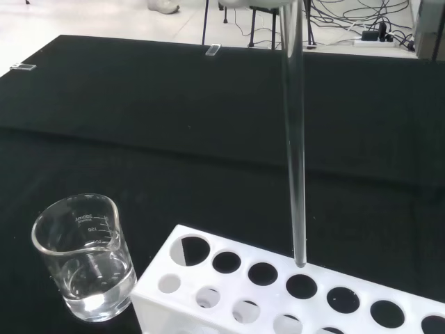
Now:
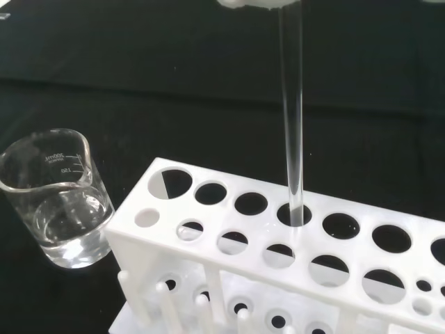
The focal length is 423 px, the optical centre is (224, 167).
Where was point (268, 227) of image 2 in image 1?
[278, 297]
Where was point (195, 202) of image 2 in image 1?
[212, 270]
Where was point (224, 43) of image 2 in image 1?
[235, 105]
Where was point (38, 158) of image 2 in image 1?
[69, 218]
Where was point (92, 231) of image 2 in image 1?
[113, 287]
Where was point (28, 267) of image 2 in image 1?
[51, 319]
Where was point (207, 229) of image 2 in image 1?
[223, 297]
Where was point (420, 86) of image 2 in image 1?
[415, 157]
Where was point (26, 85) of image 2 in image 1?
[50, 137]
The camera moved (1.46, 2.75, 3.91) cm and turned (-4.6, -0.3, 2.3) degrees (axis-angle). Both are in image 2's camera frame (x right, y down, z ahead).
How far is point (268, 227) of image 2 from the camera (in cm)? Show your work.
Match in image 1: (278, 297)
Lens distortion: small
Without the rotation = (278, 297) rotated by (4.6, 0.3, -2.3) degrees = (284, 258)
Disparity in y = 258 - 227 = 31 px
Pixels from centre = 258 - 167 = 91 px
Depth = (focal length · move down - pixels from centre · move ahead) / disparity = (423 · 2.75 - 91 · 3.91) / 31 = (1163.25 - 355.81) / 31 = 807.44 / 31 = 26.0 cm
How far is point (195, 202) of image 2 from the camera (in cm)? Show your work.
Match in image 1: (212, 270)
Lens distortion: small
Without the rotation = (212, 270) rotated by (4.6, 0.3, -2.3) degrees = (218, 235)
Disparity in y = 235 - 202 = 33 px
Pixels from centre = 235 - 167 = 68 px
Depth = (focal length · move down - pixels from centre · move ahead) / disparity = (423 · 2.75 - 68 · 3.91) / 33 = (1163.25 - 265.88) / 33 = 897.37 / 33 = 27.2 cm
